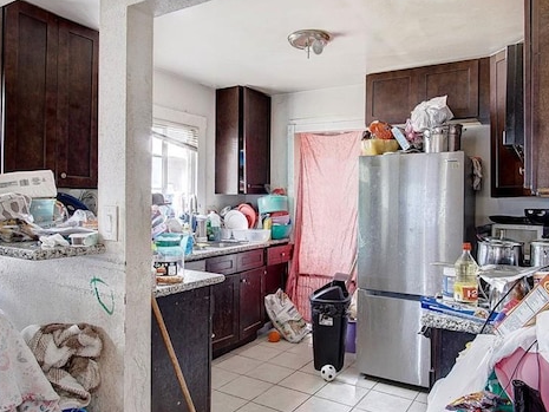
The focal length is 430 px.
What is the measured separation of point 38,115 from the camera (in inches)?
101

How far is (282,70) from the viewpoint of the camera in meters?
3.76

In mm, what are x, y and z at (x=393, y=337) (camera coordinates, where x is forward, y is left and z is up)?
(3110, -875, -961)

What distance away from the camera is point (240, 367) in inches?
132

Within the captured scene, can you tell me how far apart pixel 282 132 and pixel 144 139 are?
3.02 meters

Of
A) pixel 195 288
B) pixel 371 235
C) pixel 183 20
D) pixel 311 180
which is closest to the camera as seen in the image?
pixel 195 288

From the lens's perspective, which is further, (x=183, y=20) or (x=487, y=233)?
(x=487, y=233)

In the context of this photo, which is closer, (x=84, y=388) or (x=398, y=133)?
(x=84, y=388)

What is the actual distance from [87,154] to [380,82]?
2396 millimetres

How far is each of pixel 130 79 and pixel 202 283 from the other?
3.25ft

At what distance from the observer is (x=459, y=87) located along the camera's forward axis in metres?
3.33

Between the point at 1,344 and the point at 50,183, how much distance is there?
0.81 m

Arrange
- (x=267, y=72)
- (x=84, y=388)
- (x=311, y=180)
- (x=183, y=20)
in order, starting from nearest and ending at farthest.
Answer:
1. (x=84, y=388)
2. (x=183, y=20)
3. (x=267, y=72)
4. (x=311, y=180)

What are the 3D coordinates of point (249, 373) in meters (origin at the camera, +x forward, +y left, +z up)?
(3.24, 0.19, -1.28)

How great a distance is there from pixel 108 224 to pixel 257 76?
8.67 ft

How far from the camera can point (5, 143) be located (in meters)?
2.40

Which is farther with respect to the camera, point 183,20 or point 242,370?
point 242,370

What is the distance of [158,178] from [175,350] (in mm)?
2219

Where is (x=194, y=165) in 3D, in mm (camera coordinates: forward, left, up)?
(4274, 797, 397)

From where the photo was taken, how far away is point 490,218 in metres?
3.22

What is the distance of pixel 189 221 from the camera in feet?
12.1

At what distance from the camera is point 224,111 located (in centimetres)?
440

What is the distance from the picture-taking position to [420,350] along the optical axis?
9.82 feet
